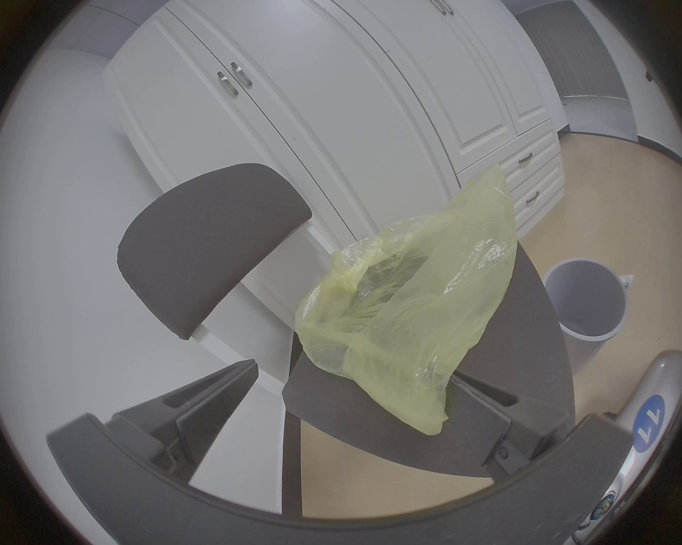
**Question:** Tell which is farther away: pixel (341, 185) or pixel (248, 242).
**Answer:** Pixel (341, 185).

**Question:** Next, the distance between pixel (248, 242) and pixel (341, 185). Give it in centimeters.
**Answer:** 32.1cm.

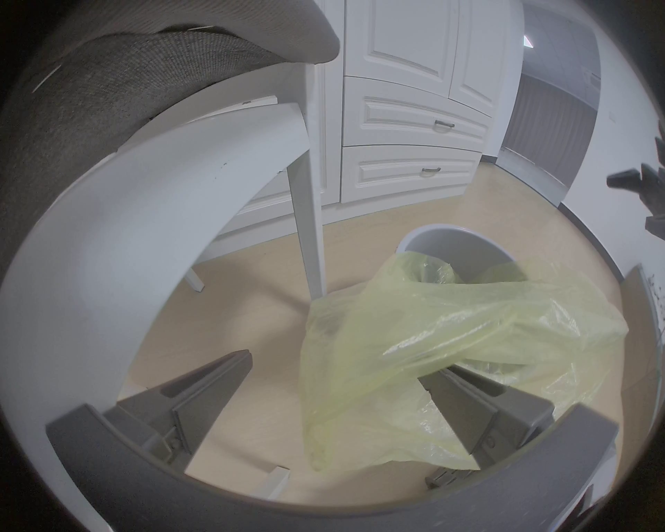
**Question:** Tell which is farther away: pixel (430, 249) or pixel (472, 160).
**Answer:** Pixel (472, 160).

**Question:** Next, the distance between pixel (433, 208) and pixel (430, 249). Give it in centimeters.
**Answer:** 59.4cm.

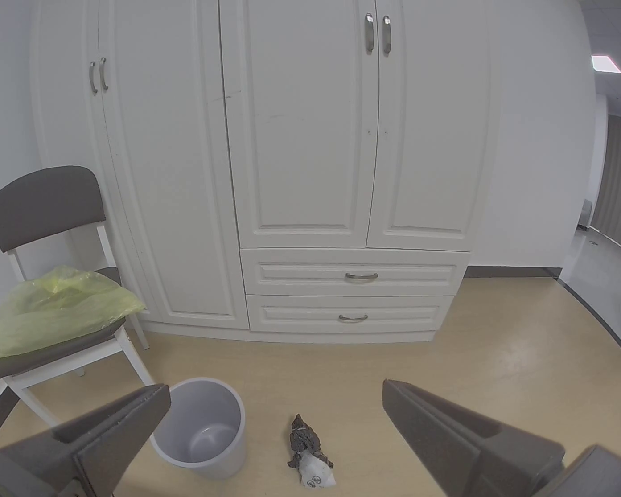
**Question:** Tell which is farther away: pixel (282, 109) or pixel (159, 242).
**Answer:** Pixel (159, 242).

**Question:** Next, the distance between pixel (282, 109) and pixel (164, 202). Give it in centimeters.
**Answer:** 44.3cm.

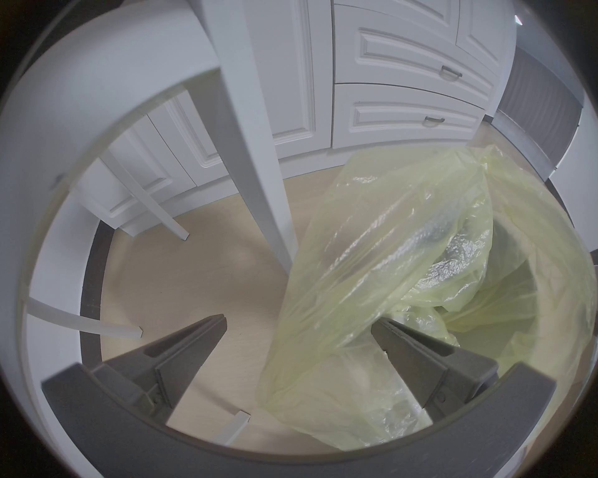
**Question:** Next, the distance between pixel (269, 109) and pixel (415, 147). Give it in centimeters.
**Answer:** 55.6cm.

